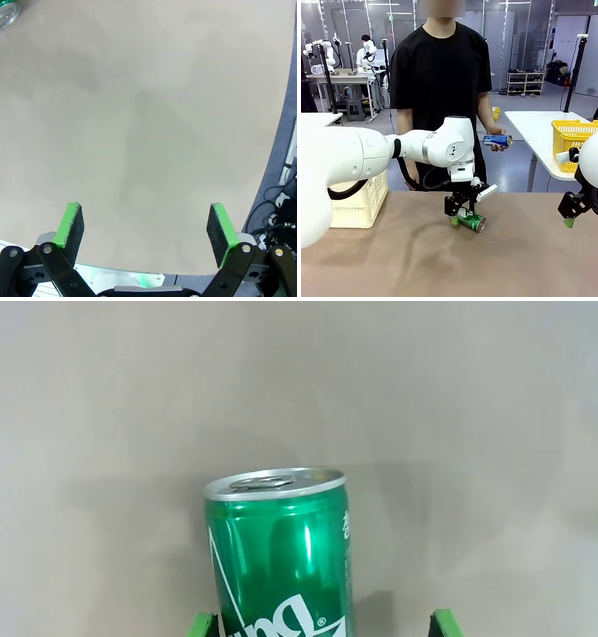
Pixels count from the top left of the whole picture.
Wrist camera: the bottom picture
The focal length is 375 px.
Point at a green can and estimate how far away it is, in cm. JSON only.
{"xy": [282, 601], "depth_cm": 11.7}
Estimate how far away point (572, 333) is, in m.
0.13
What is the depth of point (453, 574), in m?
0.16
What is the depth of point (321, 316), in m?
0.14
